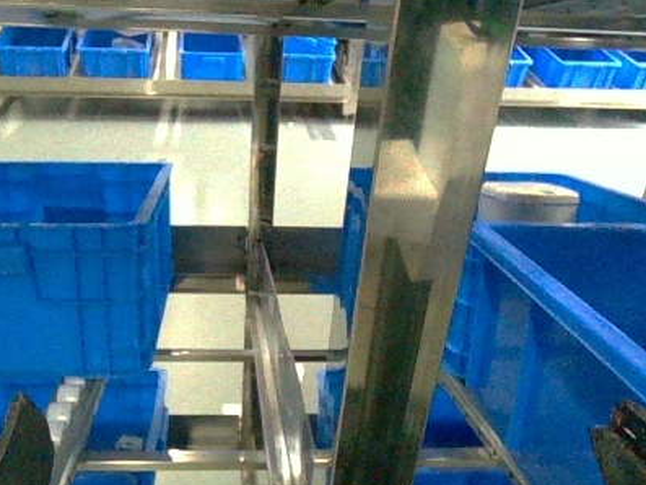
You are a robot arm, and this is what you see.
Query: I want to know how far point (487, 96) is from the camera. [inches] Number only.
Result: 8.5
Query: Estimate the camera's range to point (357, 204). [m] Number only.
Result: 0.251
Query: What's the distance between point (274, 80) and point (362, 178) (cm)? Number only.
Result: 75.0
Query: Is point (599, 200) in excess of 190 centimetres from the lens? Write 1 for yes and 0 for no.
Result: 0
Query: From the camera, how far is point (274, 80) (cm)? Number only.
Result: 95.6
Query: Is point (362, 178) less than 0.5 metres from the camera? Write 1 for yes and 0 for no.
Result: 1
